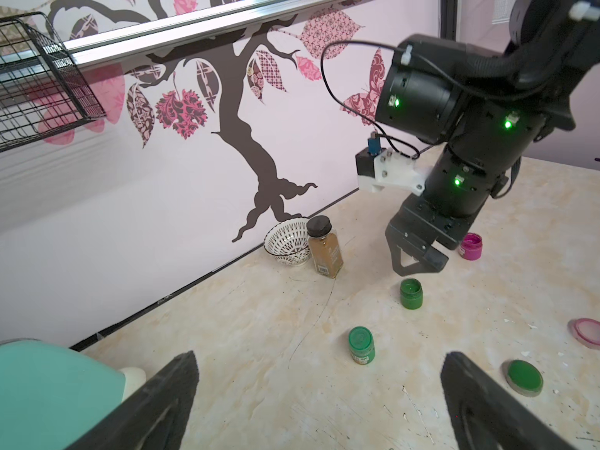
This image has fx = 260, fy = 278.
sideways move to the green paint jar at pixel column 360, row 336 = 6.0 centimeters to the right
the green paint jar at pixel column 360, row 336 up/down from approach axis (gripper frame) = 19.6 centimeters down
